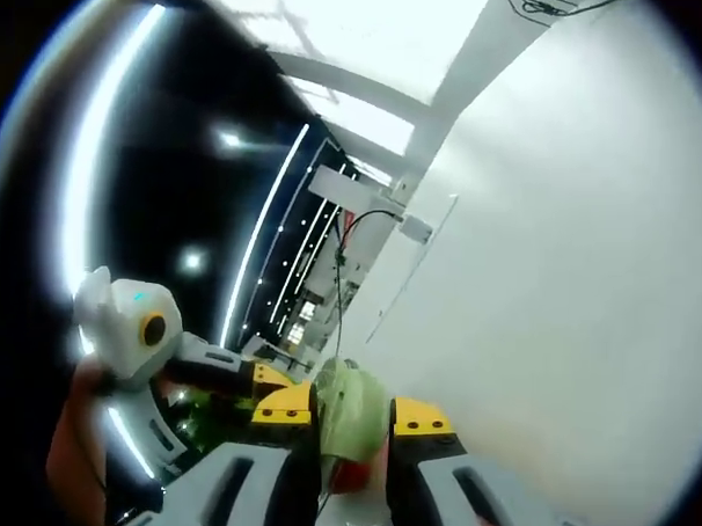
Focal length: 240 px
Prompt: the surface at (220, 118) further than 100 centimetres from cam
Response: Yes.

